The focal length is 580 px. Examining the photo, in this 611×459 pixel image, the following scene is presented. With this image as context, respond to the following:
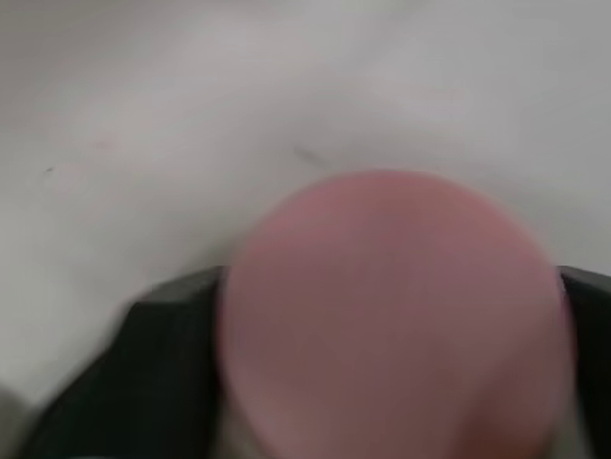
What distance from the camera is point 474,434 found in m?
0.073

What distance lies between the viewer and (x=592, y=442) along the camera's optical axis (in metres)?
0.079

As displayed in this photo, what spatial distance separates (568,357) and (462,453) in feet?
0.068

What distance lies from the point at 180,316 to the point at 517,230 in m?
0.052

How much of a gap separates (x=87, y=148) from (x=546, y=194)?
3.59 inches

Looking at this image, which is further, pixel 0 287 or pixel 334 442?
pixel 0 287

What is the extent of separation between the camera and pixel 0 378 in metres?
0.095

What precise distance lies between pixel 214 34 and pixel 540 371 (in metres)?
0.103

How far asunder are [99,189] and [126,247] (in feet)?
0.049

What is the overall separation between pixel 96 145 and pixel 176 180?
2.0 centimetres

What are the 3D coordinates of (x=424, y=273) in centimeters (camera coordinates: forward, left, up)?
(8.5, -1.7, -0.6)

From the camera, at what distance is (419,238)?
3.47 inches

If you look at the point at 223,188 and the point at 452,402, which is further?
the point at 223,188

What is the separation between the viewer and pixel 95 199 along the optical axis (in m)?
0.113

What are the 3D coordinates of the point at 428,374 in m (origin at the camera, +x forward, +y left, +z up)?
(0.077, -0.017, -0.019)

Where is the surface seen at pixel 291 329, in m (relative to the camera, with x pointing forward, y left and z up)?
(0.081, 0.002, -0.014)

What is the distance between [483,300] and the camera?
82mm

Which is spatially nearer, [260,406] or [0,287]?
[260,406]

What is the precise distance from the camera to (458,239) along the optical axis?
3.46 inches

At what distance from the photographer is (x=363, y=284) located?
8.5 centimetres

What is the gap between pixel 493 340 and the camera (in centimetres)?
7.9
